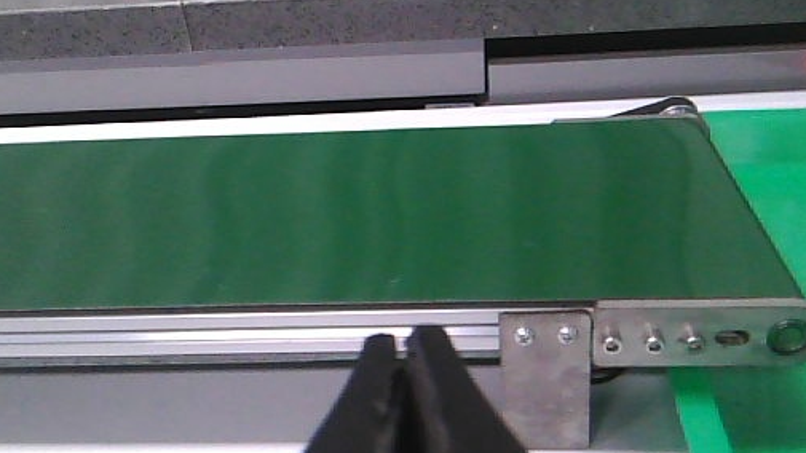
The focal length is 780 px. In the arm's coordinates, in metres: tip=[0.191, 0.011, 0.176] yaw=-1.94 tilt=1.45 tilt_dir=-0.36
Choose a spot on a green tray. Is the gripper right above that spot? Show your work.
Green tray: at (803, 450)
Going straight down, the gripper lands: below the picture
Gap right in the picture ≈ 0.143 m
Gap up in the picture ≈ 0.135 m
Picture right, in the arm's axes = (cos(yaw), sin(yaw)) = (cos(-1.94), sin(-1.94)) = (-0.361, -0.933)
Picture up, in the arm's axes = (-sin(yaw), cos(yaw)) = (0.933, -0.361)
Move = gap right × picture right + gap up × picture up = 0.143 × (-0.361, -0.933) + 0.135 × (0.933, -0.361) = (0.074, -0.182) m
Target = tip + move = (0.191, 0.011) + (0.074, -0.182) = (0.265, -0.171) m
Length of the move = √(0.074² + (-0.182)²) = 0.196 m
Lined up (within 0.02 m)? 0.196 ≥ 0.02, so no
